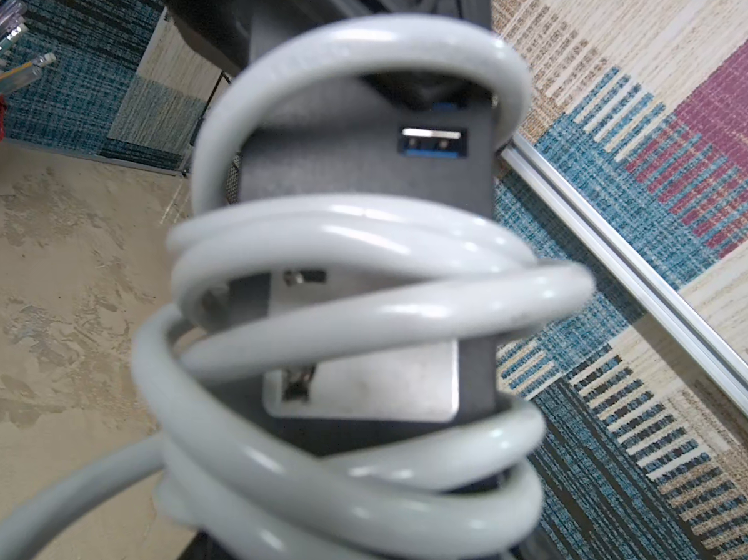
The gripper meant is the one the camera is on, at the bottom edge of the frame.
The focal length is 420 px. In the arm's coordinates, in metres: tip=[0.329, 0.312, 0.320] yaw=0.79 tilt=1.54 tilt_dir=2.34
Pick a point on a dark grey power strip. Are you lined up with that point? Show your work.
Dark grey power strip: pixel (355, 180)
Spot straight below the gripper: (366, 532)
Gap right in the image ≈ -0.044 m
Gap up in the image ≈ 0.022 m
Image right, in the arm's axes = (cos(yaw), sin(yaw)) = (cos(0.79), sin(0.79)) = (0.704, 0.710)
Image up, in the arm's axes = (-sin(yaw), cos(yaw)) = (-0.710, 0.704)
Move = gap right × image right + gap up × image up = -0.044 × (0.704, 0.710) + 0.022 × (-0.710, 0.704) = (-0.047, -0.016) m
Goal = tip + move = (0.329, 0.312) + (-0.047, -0.016) = (0.282, 0.296) m
Distance to move = √((-0.047)² + (-0.016)²) = 0.050 m
Lined up (within 0.02 m)? 0.050 ≥ 0.02, so no
